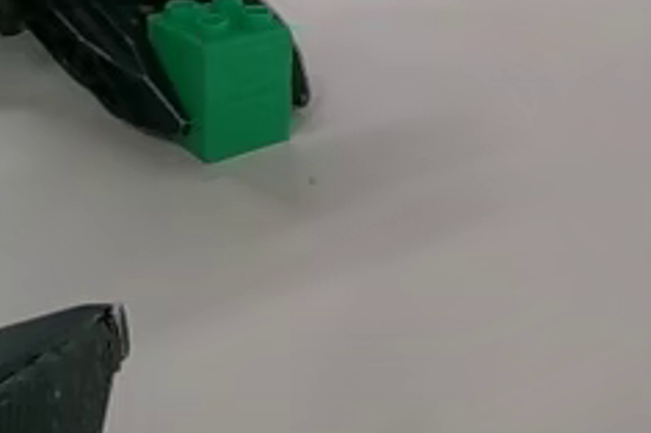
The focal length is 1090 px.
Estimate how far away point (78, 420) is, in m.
0.089
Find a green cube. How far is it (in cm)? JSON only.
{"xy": [224, 51], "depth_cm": 32.2}
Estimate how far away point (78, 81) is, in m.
0.358
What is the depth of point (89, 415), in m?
0.093
